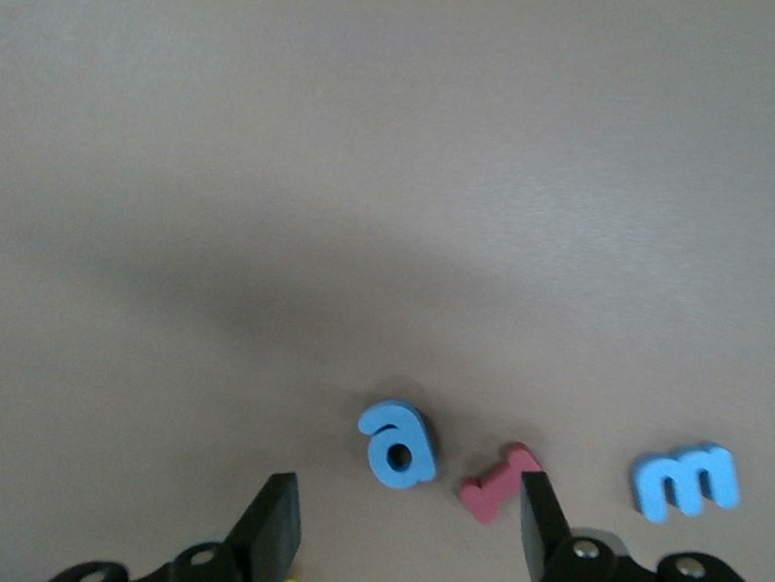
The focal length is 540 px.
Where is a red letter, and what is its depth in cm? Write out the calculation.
Position in the image: (494, 482)
Edges: (468, 510), (529, 449)
Size in pixels = √((529 − 468)² + (510 − 449)²) = 86 px
True size ≈ 3.3 cm
Distance from the camera = focal length × true size ÷ size in pixels = 540 × 3.3 ÷ 86 = 20.7 cm
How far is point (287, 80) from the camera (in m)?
0.201
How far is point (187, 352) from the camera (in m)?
0.210
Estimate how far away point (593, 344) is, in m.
0.207
